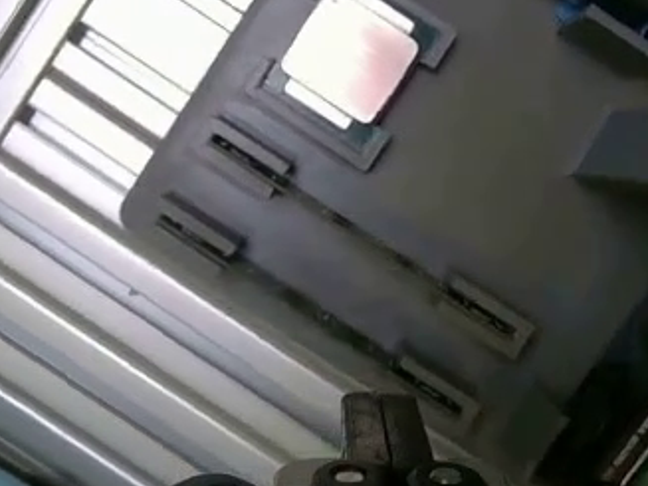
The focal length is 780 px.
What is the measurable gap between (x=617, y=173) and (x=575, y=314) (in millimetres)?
73

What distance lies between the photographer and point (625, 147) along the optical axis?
26.8 cm

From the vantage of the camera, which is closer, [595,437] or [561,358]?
[595,437]

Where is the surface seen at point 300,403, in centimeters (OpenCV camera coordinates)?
(-1.0, 6.7, 33.2)

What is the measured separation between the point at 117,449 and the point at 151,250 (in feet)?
0.281

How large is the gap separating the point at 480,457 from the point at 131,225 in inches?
6.70

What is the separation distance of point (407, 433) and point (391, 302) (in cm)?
18.2

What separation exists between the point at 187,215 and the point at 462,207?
10.8cm

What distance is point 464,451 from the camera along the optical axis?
12.78 inches

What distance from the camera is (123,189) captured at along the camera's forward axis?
0.324 metres

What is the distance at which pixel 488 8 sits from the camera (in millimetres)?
303

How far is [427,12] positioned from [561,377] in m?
0.154

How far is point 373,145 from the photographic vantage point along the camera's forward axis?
30.0 centimetres

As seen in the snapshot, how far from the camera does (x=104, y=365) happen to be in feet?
1.089

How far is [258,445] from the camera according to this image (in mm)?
334

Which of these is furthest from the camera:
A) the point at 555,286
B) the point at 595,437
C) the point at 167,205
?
the point at 555,286

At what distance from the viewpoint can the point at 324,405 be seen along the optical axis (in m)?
0.331

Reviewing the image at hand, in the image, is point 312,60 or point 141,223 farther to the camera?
point 141,223

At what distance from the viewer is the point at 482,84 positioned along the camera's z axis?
1.003 ft

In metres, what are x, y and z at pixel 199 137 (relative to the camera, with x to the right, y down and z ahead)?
(-0.046, -0.039, 0.288)

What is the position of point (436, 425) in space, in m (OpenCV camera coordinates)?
(0.046, 0.074, 0.323)

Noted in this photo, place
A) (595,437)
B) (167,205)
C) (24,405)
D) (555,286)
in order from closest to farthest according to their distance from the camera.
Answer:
1. (595,437)
2. (167,205)
3. (555,286)
4. (24,405)
